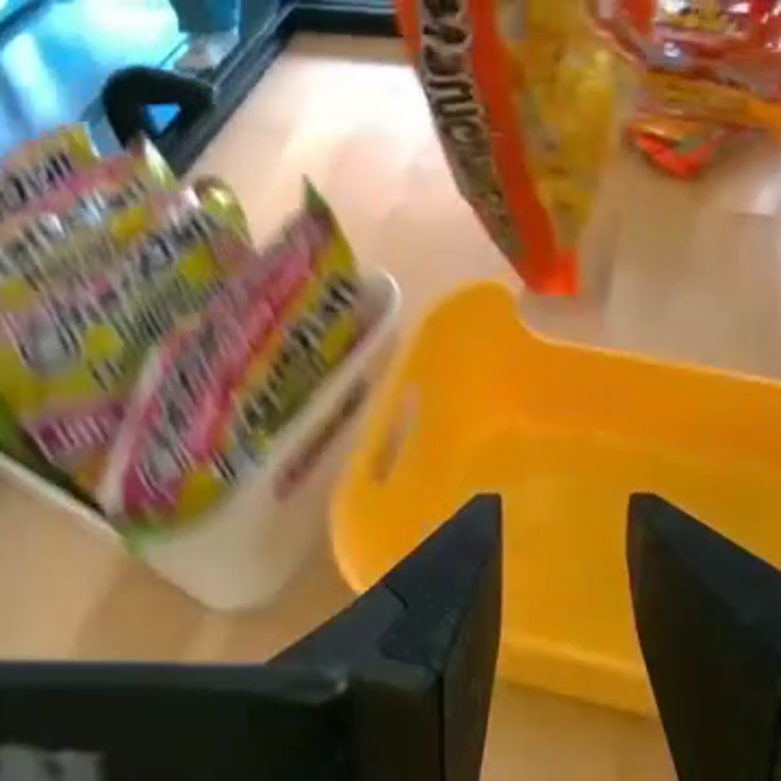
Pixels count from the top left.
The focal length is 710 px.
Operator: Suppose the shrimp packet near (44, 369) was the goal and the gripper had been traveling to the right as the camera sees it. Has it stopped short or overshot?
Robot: Overshot
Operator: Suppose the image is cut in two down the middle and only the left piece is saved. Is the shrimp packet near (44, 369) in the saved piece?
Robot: Yes
